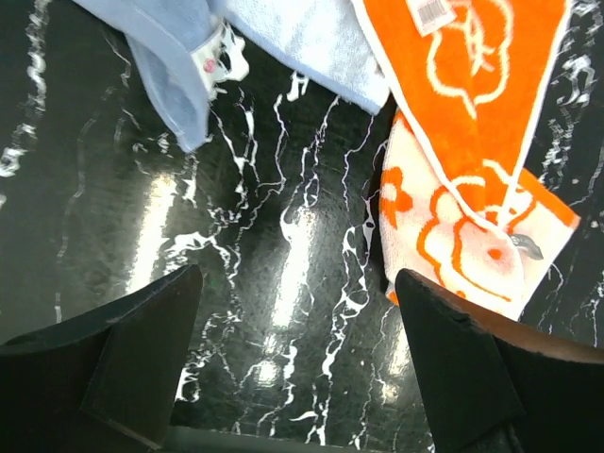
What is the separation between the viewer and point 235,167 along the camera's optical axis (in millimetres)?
279

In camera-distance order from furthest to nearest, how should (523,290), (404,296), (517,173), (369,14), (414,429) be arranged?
(414,429), (517,173), (523,290), (369,14), (404,296)

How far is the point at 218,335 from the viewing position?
0.293 m

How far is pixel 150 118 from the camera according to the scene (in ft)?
0.864

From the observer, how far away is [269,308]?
0.298 m

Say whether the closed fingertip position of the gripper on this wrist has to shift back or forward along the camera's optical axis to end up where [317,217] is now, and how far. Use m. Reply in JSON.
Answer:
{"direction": "forward", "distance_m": 0.147}

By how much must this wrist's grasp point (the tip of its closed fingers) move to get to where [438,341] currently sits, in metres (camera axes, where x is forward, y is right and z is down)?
(-0.043, 0.041, 0.013)

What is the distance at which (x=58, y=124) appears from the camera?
253 millimetres

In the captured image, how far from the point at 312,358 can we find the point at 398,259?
112mm

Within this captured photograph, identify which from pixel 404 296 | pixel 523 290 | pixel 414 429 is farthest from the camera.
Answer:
pixel 414 429

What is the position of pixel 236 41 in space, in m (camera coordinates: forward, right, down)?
(0.267, -0.049, -0.138)

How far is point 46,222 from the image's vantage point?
0.259 m

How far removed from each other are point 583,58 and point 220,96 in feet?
1.044

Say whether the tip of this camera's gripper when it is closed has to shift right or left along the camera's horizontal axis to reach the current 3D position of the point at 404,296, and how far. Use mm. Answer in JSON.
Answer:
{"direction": "right", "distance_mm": 41}

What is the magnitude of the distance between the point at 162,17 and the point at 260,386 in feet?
0.903

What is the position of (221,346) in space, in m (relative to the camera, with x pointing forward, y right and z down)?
(0.295, -0.066, 0.094)

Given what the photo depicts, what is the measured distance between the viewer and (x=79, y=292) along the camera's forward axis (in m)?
0.270

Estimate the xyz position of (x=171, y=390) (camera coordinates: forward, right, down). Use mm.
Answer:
(118, -43, 52)

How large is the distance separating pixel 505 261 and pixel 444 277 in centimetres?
4.6

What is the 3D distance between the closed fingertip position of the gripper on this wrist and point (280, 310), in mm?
159

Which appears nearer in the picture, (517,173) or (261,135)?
(261,135)

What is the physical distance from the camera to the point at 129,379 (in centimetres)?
9.0

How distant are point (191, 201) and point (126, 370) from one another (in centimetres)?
20.0

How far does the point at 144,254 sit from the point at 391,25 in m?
0.245

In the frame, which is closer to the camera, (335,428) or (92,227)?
(92,227)

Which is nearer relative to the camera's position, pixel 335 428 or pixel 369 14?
pixel 369 14

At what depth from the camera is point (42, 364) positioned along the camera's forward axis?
6.0cm
